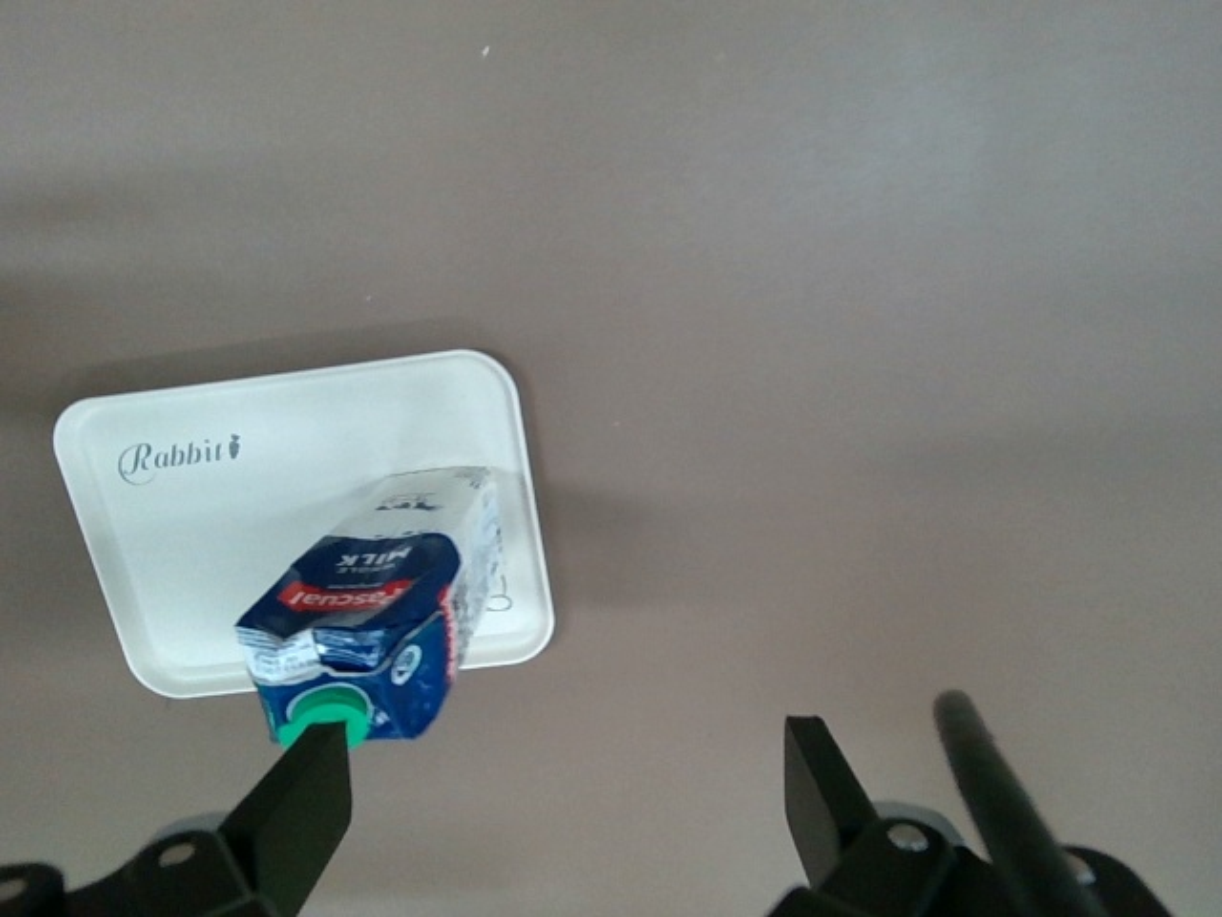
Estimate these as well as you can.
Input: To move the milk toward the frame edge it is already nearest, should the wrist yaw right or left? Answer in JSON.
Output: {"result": "right"}
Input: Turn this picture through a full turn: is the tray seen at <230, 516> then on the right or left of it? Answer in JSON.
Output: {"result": "left"}
